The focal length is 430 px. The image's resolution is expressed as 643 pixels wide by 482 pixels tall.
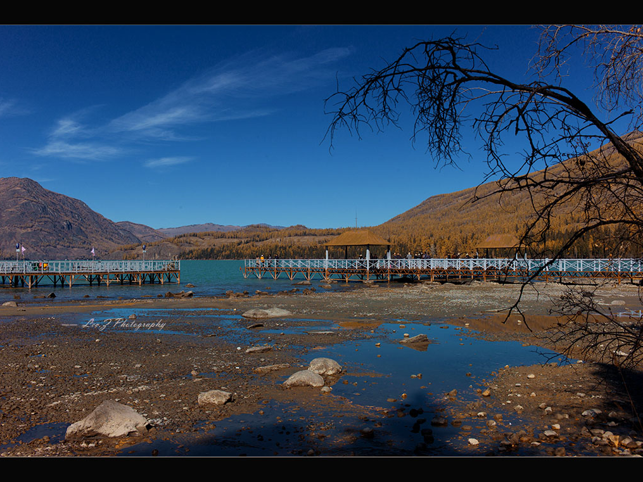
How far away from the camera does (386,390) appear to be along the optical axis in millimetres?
8419

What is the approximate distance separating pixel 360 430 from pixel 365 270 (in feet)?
162

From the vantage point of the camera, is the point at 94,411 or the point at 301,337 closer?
the point at 94,411

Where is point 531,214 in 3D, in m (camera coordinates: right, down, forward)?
(1.79, -0.23, 3.67)

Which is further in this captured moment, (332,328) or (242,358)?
(332,328)

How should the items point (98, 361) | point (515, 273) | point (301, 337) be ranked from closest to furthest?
point (98, 361) < point (301, 337) < point (515, 273)

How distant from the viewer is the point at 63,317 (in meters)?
21.7

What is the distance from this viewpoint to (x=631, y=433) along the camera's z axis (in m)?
5.68

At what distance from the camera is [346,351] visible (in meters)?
12.2

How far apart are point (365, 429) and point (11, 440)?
498 cm

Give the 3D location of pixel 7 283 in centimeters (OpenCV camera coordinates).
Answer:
(-4375, 593, 6016)

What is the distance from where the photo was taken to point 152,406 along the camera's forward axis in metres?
7.42

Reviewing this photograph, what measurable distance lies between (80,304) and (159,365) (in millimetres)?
21538

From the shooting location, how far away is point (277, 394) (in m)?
8.19

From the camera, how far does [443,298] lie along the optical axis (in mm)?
29887

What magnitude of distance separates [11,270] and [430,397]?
57.5 m

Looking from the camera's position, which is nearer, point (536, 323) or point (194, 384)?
point (194, 384)

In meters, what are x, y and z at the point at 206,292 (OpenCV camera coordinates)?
(-10.95, 4.91, 41.12)

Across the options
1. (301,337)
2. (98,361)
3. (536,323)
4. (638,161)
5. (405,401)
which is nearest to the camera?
(638,161)

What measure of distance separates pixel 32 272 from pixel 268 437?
5382 centimetres

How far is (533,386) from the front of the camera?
8225 mm

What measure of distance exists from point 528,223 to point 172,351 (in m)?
11.1

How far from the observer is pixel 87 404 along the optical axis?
7606 mm
